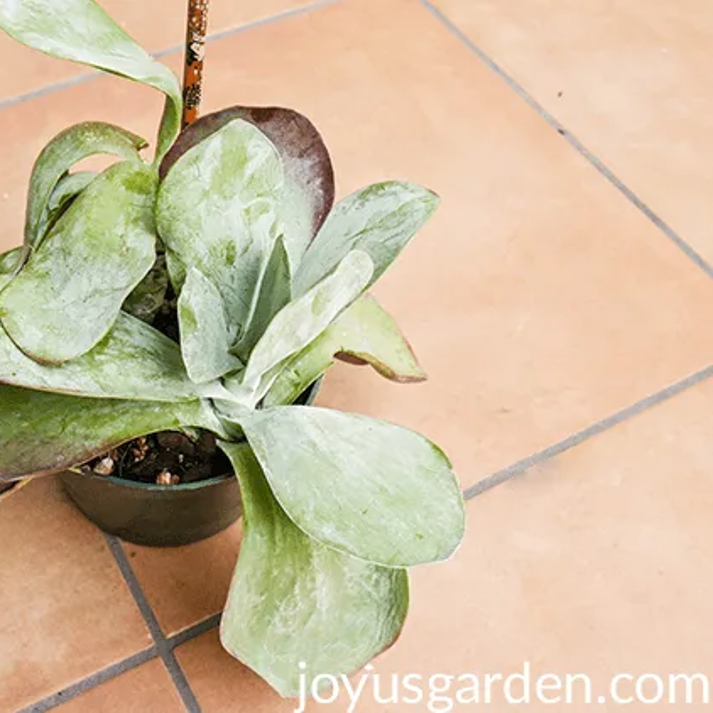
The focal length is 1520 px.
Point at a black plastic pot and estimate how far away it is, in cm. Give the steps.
Position in the image: (159, 504)
Edge pixels: (85, 514), (315, 396)
Size in pixels = √((315 - 85)² + (514 - 396)²) = 259 px
Real size ≈ 15.0 cm
Distance from the camera = focal length × real size / size in pixels = 1520 × 15.0 / 259 = 88.0 cm
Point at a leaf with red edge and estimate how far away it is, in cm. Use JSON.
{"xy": [22, 424], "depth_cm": 77.2}
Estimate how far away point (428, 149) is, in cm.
114.8
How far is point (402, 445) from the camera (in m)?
0.769
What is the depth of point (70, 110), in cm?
114.7
